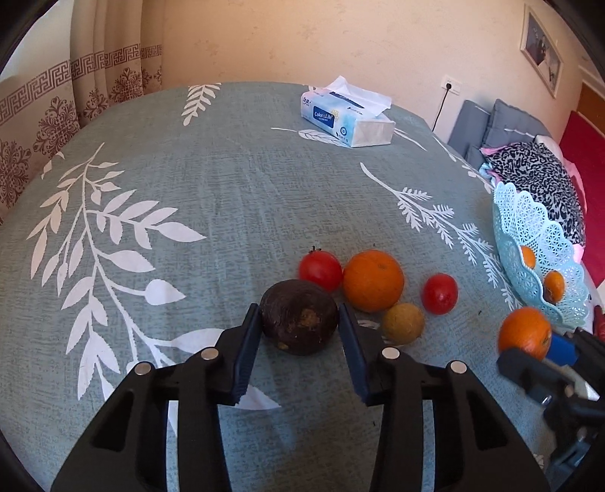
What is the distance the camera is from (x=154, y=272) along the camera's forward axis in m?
0.133

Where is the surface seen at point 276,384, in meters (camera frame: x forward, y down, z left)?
(0.106, 0.070, 0.012)

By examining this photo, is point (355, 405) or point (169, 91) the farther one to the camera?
point (169, 91)

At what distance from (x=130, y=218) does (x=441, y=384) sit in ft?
0.740

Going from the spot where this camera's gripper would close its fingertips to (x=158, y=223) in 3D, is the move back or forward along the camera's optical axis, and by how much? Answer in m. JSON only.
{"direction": "forward", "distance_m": 0.028}

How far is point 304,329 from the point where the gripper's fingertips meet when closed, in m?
0.025

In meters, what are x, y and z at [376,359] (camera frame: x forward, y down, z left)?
(0.077, 0.041, -0.028)

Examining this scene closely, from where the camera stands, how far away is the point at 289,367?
0.114 m

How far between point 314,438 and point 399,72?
1.372 meters

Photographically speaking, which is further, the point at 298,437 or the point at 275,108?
the point at 275,108

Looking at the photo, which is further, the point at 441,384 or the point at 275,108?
the point at 275,108

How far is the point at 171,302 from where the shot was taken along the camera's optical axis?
123 mm

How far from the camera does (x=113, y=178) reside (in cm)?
18.0

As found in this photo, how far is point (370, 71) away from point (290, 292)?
1.209m

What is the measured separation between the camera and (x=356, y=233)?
18.4 cm

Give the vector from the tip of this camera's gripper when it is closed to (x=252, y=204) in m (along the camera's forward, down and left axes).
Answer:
(0.056, -0.072, 0.039)

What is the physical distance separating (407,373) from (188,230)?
162 mm

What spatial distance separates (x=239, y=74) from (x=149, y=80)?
39.1cm

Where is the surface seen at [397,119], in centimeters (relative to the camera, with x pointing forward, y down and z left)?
(41.6, -28.4, -21.3)

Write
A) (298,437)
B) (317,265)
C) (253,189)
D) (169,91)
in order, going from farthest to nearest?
1. (169,91)
2. (253,189)
3. (317,265)
4. (298,437)

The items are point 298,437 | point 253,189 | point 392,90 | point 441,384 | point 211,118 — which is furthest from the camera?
point 392,90

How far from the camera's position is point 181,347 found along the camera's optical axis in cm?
10.8

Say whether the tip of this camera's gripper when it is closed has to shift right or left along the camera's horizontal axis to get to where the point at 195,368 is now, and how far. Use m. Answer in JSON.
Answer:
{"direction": "left", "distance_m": 0.036}

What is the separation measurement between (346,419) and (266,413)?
0.042 meters

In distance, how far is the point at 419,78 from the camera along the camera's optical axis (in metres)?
0.889

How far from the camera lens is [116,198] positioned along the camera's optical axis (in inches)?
6.51

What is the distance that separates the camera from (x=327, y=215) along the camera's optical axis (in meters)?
0.191
